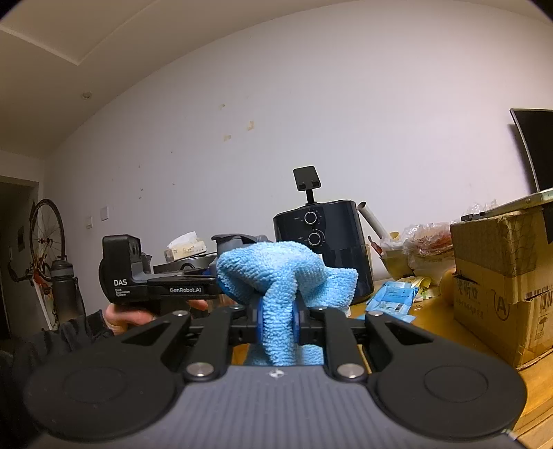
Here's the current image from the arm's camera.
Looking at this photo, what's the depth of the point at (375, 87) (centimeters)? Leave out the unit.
108.1
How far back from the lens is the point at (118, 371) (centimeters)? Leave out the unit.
4.8
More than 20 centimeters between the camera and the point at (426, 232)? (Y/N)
Y
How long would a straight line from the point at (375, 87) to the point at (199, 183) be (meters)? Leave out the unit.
1.073
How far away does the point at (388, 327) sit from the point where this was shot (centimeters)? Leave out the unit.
8.1
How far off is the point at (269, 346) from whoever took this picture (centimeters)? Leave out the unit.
11.0
